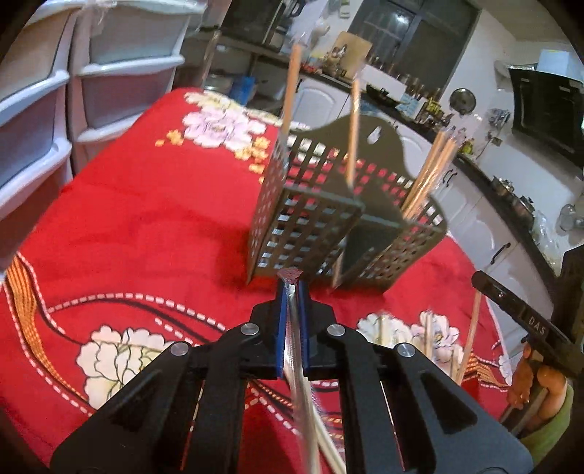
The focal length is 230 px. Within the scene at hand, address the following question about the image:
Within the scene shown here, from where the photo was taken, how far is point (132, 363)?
110 millimetres

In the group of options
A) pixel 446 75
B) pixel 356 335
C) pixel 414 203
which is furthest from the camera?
pixel 446 75

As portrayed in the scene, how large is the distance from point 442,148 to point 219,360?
27.3 cm

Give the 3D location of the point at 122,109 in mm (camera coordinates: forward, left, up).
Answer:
(381, 426, 311)

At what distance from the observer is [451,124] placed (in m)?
1.651

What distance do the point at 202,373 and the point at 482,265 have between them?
110.4 centimetres

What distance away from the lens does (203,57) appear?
19.21 inches

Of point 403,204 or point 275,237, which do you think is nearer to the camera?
point 275,237

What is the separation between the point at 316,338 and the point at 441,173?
23.1cm

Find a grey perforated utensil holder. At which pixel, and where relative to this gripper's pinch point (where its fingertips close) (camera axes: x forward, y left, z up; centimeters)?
(310, 226), offset (3.7, -1.4, 4.0)

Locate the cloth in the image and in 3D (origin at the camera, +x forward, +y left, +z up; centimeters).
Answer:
(449,296), at (29.4, -26.0, -10.5)

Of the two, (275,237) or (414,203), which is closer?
(275,237)

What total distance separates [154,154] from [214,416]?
1.119 ft

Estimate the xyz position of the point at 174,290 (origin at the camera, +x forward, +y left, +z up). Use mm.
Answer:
(166, 97, -48)

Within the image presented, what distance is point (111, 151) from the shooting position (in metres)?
0.247

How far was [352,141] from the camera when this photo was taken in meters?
0.175

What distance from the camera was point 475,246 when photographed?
2.658 ft

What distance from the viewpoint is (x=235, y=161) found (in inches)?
13.21

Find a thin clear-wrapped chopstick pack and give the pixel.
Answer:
(297,368)

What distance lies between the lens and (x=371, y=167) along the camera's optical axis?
21.5cm
